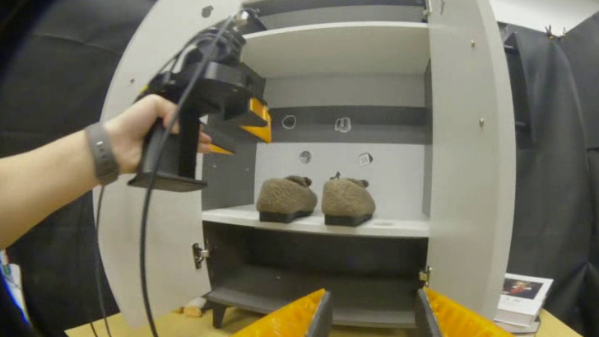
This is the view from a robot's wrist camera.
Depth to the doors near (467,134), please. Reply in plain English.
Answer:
The range from the camera to the doors near (467,134) is 22.2 cm.
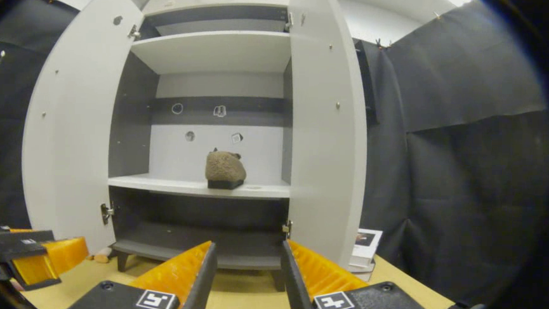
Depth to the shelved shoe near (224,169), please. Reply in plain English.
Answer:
The range from the camera to the shelved shoe near (224,169) is 38.0 cm.
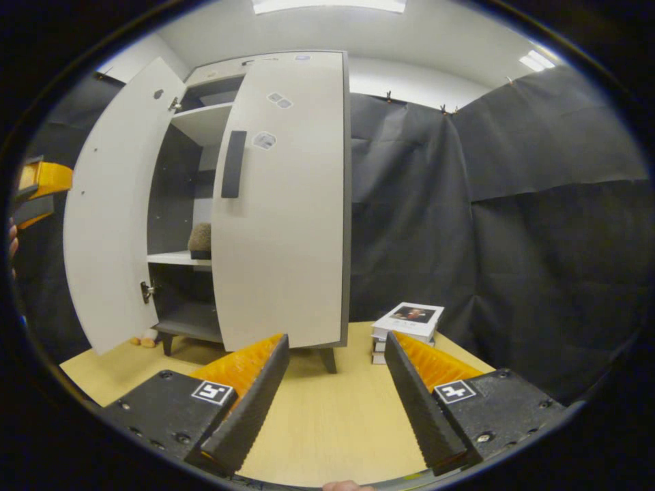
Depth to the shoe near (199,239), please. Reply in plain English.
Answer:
The range from the camera to the shoe near (199,239) is 37.2 cm.
